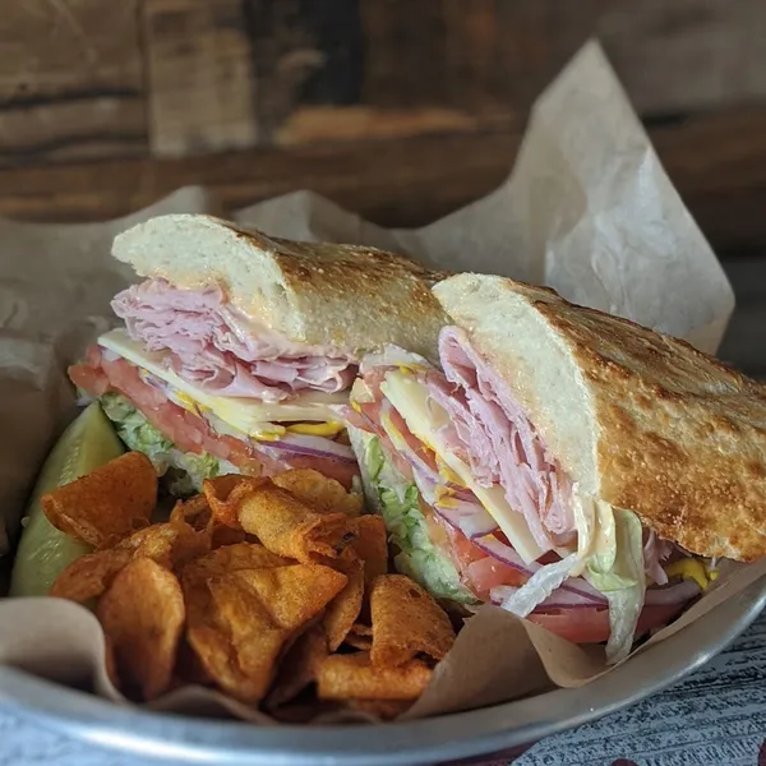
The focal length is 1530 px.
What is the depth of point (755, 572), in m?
0.437
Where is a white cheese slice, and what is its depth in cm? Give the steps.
Position in the image: (224, 404)
Opposite edges: (98, 342), (336, 419)
Apparent size = √((336 − 98)² + (419 − 342)²) = 250 px
Real size ≈ 8.1 cm
Depth = focal length × real size ÷ apparent size = 1530 × 8.1 ÷ 250 = 49.6 cm
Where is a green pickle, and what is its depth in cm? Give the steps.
Position in the image: (54, 474)
Opposite edges: (23, 594), (97, 402)
Apparent size = √((97 − 23)² + (594 − 402)²) = 206 px
Real size ≈ 6.9 cm
Depth = focal length × real size ÷ apparent size = 1530 × 6.9 ÷ 206 = 51.2 cm
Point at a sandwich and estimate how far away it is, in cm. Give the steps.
Position in the image: (248, 345)
Opposite edges: (77, 386), (437, 301)
Apparent size = √((437 − 77)² + (386 − 301)²) = 370 px
Real size ≈ 12.1 cm
Depth = focal length × real size ÷ apparent size = 1530 × 12.1 ÷ 370 = 50.0 cm
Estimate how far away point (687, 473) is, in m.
0.426
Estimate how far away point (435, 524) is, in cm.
47.1
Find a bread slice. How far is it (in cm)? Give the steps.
Position in the image: (294, 281)
Opposite edges: (118, 238), (444, 319)
Apparent size = √((444 − 118)² + (319 − 238)²) = 336 px
Real size ≈ 10.9 cm
Depth = focal length × real size ÷ apparent size = 1530 × 10.9 ÷ 336 = 49.6 cm
